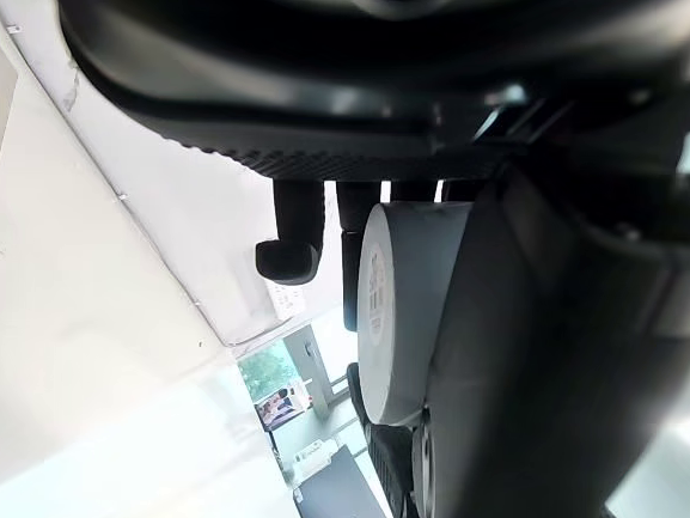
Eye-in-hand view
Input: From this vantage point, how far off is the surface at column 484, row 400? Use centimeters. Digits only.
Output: 5.3
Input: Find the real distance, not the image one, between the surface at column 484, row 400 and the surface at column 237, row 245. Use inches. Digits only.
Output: 27.5
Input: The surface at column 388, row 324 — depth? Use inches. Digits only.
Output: 3.2
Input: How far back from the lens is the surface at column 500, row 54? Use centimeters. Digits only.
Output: 4.1
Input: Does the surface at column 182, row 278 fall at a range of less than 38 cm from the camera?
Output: no
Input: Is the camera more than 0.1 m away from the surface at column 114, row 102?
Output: no
